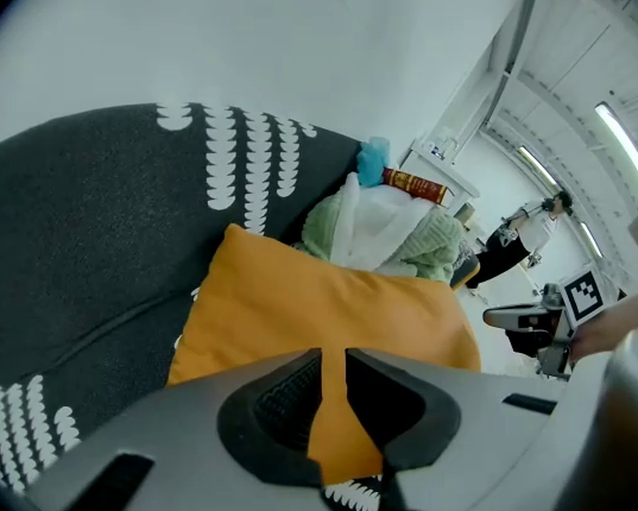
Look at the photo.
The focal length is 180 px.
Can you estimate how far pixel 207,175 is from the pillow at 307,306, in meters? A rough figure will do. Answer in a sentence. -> The direct distance between the pillow at 307,306 and pixel 207,175 works out to 0.24 meters.
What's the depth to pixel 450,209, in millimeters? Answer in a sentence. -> Along the camera's viewing axis, pixel 450,209 is 940 millimeters out.
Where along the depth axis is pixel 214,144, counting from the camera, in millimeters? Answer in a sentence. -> In this image, the depth of pixel 214,144 is roughly 221 millimeters.
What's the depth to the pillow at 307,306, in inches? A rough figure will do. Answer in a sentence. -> The distance between the lens and the pillow at 307,306 is 8 inches.
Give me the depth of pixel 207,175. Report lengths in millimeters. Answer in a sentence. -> The camera sees pixel 207,175 at a depth of 234 millimeters.
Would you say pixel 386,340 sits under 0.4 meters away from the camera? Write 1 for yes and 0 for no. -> 1
